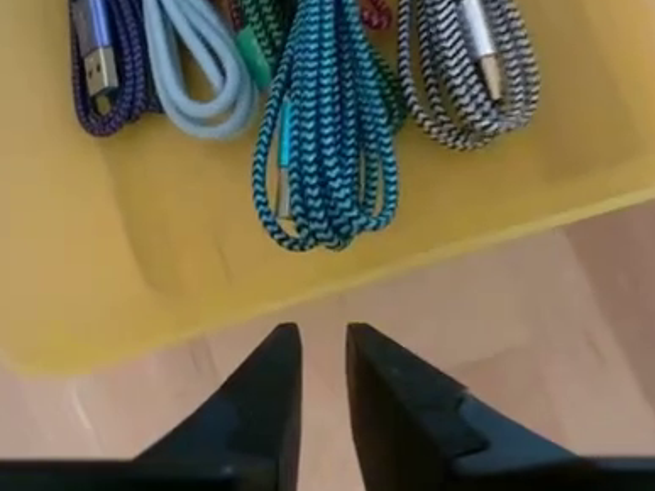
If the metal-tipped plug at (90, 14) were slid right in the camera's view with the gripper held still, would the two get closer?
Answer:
yes
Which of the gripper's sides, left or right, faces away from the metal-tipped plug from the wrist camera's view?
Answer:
right
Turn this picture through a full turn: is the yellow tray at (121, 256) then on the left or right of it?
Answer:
left
